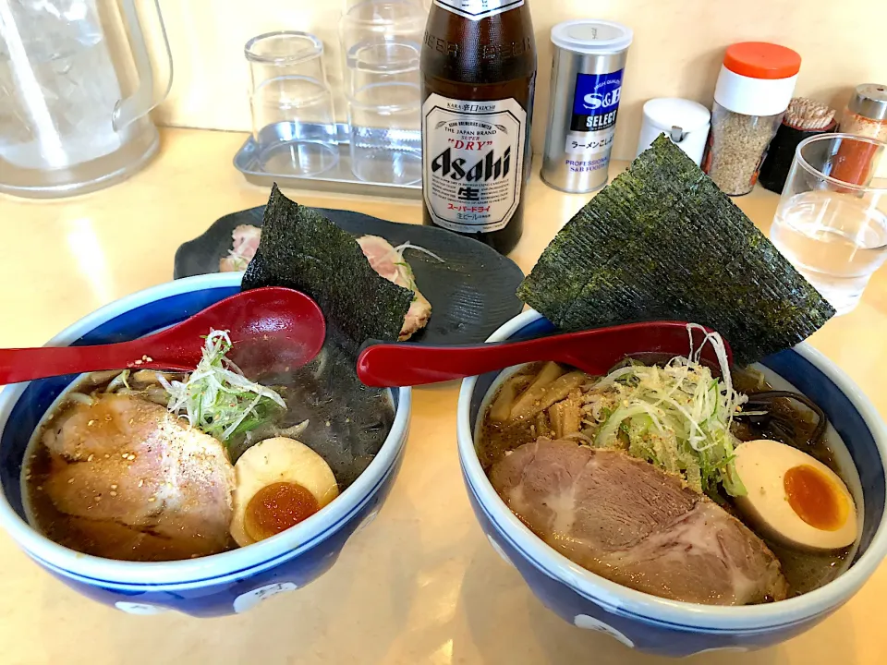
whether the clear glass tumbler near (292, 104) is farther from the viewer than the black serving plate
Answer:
Yes
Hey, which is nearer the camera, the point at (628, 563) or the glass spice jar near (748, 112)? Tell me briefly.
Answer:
Closer: the point at (628, 563)
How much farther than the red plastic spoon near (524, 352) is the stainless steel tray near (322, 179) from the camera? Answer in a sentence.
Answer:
That's about 240 millimeters.
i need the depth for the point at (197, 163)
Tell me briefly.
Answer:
About 729 millimeters.
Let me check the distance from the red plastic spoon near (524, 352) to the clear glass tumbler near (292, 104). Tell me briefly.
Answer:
About 367 millimeters, straight-line.
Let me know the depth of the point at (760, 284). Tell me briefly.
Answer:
Around 445 millimeters.
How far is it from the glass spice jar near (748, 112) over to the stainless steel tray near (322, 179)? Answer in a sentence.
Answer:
It's about 296 millimeters.
